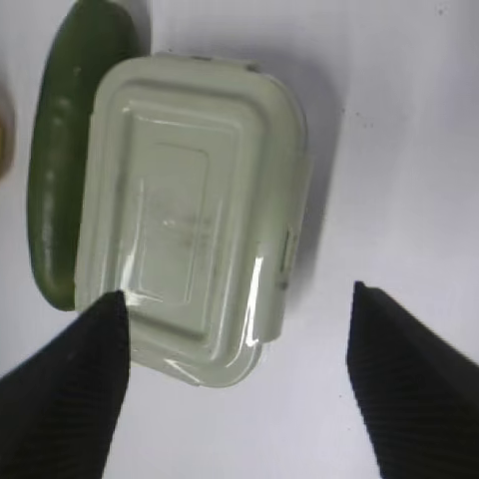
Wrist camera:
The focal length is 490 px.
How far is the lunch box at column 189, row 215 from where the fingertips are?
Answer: About 10.3 cm.
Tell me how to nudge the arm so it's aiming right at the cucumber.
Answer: 8.8 cm left, 0.0 cm up.
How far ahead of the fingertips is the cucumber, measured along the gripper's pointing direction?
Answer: About 15.4 cm.
